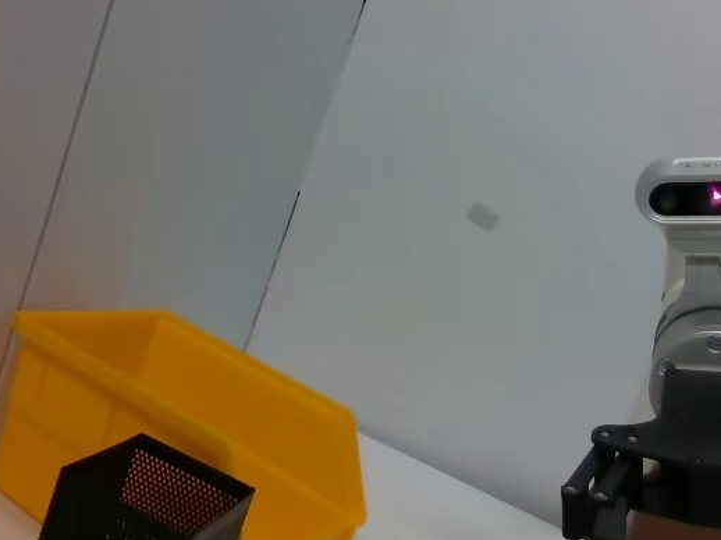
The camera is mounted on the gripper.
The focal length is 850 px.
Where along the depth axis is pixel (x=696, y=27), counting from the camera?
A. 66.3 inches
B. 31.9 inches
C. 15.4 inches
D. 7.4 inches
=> B
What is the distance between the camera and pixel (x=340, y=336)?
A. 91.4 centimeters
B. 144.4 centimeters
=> A
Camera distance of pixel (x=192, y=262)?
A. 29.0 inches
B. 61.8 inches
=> A
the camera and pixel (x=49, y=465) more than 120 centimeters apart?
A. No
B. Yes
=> A
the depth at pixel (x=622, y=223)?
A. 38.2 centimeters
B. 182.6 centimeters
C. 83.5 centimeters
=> C
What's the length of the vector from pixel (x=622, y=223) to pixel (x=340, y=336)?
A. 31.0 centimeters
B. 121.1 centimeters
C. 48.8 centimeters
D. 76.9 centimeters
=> A
